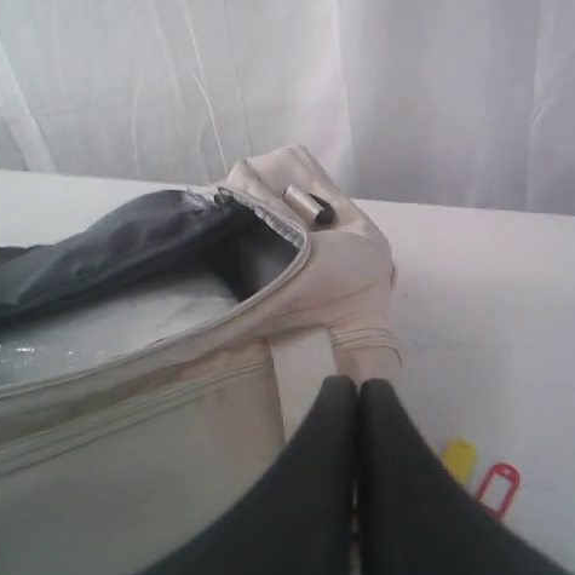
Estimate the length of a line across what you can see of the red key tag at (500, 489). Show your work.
Real size ≈ 2.5 cm
Endpoints: (483, 481), (514, 496)
Apparent size = √((514 − 483)² + (496 − 481)²) = 34 px
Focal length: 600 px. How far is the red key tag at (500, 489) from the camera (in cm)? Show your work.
Depth = focal length × real size / apparent size = 600 × 2.5 / 34 = 44.1 cm
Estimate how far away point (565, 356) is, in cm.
56.5
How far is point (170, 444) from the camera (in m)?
0.364
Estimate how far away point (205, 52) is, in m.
0.845
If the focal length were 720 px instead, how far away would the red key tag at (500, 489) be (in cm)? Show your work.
Depth = focal length × real size / apparent size = 720 × 2.5 / 34 = 52.9 cm
